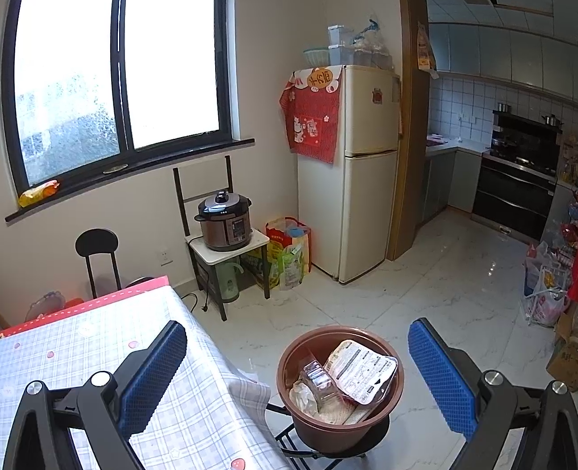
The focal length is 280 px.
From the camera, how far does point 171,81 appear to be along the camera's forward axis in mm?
1332

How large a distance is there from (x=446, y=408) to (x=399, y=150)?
179.6cm

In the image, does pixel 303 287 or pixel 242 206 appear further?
pixel 303 287

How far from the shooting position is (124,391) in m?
0.063

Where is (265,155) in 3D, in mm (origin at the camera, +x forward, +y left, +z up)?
(1757, 154, 526)

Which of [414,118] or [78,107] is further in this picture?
[414,118]

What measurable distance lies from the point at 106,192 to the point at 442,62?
11.573ft

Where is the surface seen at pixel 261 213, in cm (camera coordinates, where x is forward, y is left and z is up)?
(189.9, 19.2, 14.9)

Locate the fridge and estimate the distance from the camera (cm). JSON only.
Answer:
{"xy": [368, 169], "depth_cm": 149.7}

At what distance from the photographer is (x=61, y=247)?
1.100 m

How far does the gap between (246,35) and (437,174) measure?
6.894ft

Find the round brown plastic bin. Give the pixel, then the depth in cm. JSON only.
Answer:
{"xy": [297, 414], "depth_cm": 40.4}

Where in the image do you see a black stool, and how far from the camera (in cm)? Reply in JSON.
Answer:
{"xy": [295, 454], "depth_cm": 46.9}

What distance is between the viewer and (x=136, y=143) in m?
1.340

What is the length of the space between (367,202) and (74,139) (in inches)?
68.61

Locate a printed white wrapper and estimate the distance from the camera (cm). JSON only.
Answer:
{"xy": [364, 370], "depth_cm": 50.1}

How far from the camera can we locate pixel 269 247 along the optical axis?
1.788 meters

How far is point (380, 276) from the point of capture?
1849mm

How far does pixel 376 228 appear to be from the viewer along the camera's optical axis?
176.1cm

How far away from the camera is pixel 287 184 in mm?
1943

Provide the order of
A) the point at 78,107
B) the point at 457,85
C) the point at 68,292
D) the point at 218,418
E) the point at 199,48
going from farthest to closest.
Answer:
the point at 457,85 → the point at 199,48 → the point at 68,292 → the point at 78,107 → the point at 218,418
